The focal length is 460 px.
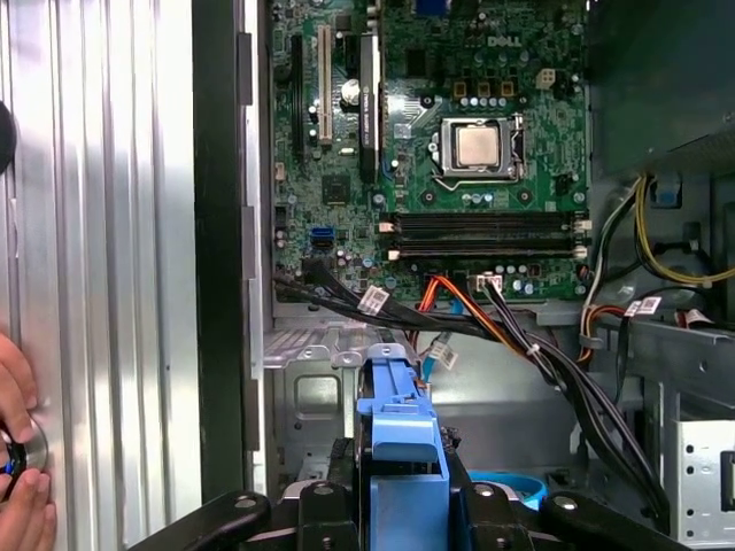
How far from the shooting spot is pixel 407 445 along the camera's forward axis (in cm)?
11.7

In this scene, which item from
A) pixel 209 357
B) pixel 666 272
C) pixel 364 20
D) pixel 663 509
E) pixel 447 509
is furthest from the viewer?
pixel 364 20

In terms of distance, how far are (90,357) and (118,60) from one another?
0.24 metres

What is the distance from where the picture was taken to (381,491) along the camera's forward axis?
0.375 ft

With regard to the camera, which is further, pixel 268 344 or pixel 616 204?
pixel 616 204

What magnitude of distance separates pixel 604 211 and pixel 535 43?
0.472 ft

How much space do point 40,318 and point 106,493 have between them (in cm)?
15.3

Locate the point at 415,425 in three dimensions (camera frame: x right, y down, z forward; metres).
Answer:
(0.013, 0.038, 0.120)

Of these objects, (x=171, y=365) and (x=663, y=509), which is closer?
(x=663, y=509)

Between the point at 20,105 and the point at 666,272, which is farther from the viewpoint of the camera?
the point at 20,105

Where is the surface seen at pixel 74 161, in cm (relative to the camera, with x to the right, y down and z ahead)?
(-23.8, -9.7, 36.4)

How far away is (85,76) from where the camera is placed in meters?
0.36

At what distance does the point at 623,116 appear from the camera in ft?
1.05

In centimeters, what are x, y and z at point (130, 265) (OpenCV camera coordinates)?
(-19.3, -1.2, 36.7)

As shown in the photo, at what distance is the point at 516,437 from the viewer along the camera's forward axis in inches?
14.71

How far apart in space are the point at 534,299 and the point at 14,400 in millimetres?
408

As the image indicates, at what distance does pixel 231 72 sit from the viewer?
0.628ft

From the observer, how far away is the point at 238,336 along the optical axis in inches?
7.64

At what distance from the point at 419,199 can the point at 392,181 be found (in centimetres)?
2.5

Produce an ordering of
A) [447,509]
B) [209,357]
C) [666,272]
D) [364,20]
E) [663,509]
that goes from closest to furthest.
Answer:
[447,509] → [209,357] → [663,509] → [666,272] → [364,20]

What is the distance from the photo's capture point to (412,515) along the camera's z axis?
114 mm

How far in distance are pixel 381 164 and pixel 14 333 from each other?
328 mm

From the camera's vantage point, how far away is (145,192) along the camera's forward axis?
0.36m
